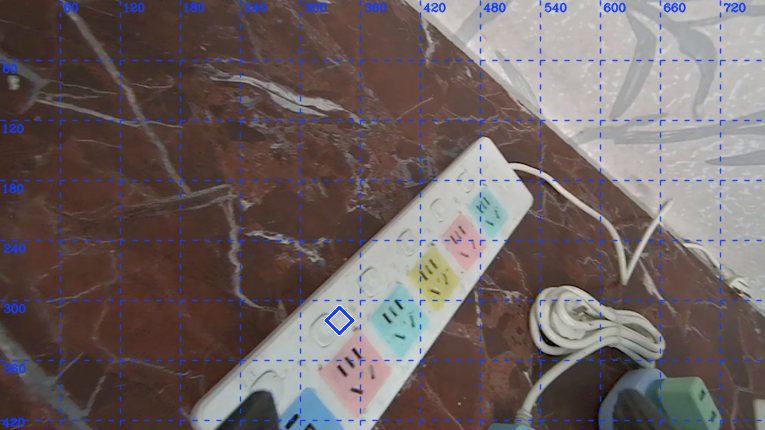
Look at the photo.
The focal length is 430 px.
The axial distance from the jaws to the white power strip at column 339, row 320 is 5.5 inches.
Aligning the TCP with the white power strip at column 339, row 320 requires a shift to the left.
